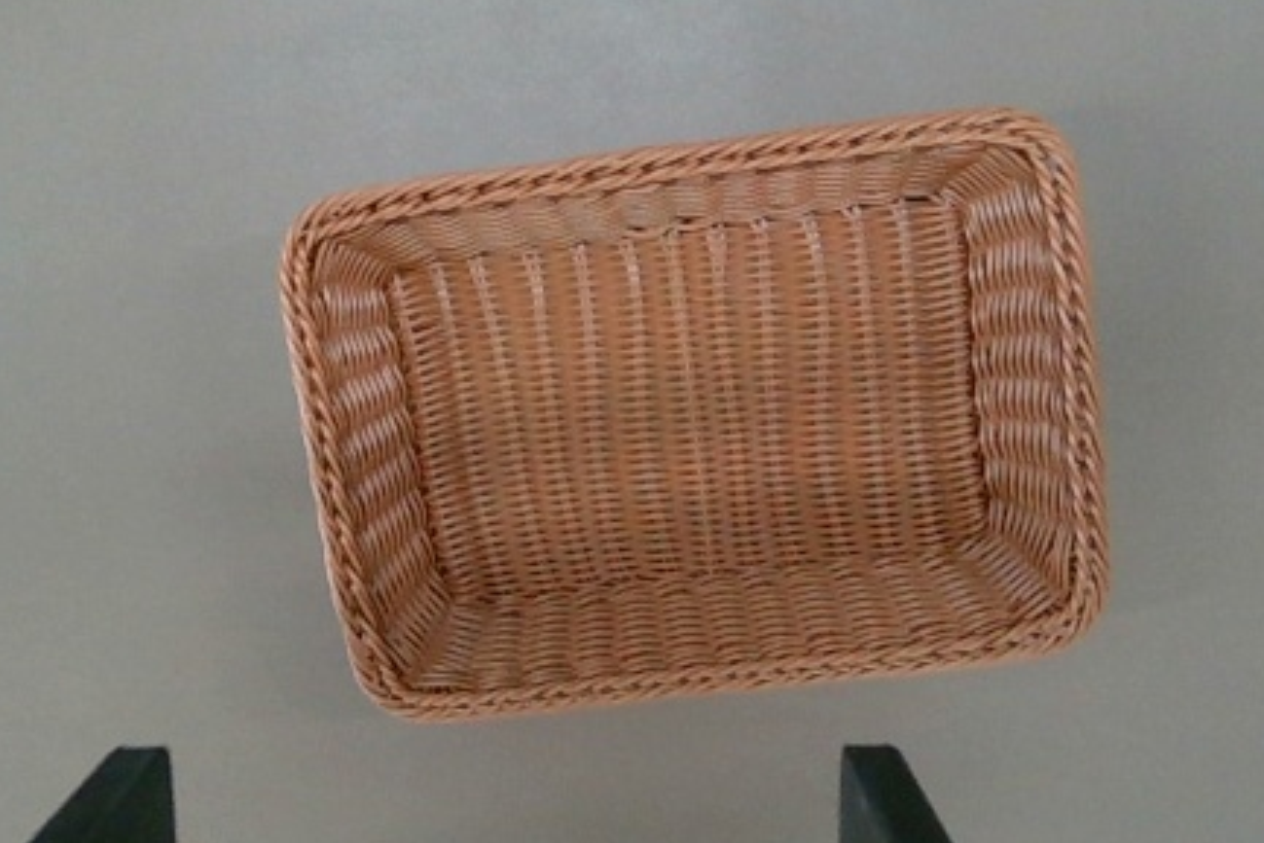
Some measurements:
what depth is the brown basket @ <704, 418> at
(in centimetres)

About 55.8 cm

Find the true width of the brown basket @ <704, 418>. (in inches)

About 9.5 in

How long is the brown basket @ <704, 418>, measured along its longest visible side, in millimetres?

About 340 mm

